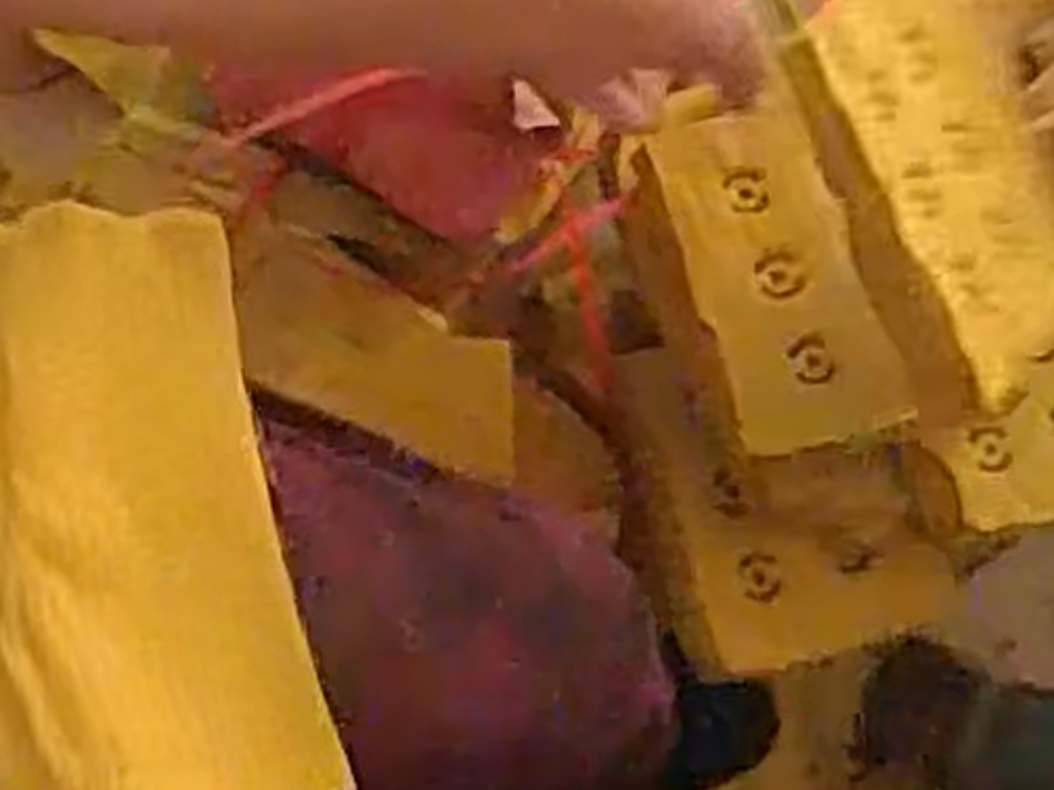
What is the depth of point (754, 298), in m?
0.841
